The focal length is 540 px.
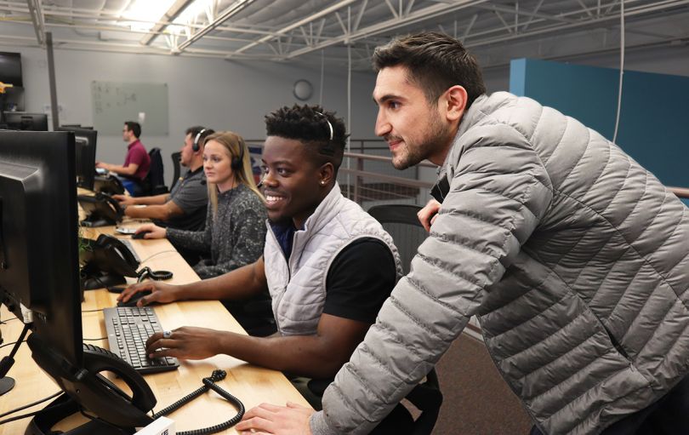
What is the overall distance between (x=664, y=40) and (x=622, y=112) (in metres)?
2.43

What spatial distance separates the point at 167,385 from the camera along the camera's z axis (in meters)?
1.20

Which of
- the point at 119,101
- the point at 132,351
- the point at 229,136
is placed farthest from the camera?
the point at 119,101

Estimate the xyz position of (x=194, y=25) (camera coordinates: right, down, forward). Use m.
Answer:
(-1.96, -2.51, 7.07)

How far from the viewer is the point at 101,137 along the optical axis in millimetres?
9570

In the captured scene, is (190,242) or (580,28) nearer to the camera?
(190,242)

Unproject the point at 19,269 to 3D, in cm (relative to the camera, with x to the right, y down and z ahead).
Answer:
(-56, 9, 93)

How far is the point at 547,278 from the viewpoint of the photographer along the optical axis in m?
1.00

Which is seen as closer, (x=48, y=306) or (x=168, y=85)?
(x=48, y=306)

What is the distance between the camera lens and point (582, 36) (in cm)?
899

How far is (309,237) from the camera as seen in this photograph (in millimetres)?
1453

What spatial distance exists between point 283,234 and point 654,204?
0.96 metres

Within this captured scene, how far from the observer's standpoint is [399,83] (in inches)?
43.0

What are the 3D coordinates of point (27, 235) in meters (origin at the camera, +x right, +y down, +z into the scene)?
(-0.51, 0.03, 0.87)

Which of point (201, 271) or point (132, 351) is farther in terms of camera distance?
point (201, 271)

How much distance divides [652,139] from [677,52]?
8.03ft

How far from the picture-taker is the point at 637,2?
6723 mm

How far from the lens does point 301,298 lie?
140cm

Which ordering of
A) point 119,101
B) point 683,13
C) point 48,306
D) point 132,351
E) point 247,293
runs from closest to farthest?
point 48,306
point 132,351
point 247,293
point 683,13
point 119,101

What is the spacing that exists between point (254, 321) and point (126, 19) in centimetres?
618

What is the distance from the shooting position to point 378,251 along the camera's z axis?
1333 millimetres

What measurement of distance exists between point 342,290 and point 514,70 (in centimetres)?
445

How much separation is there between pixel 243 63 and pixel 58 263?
34.6 feet
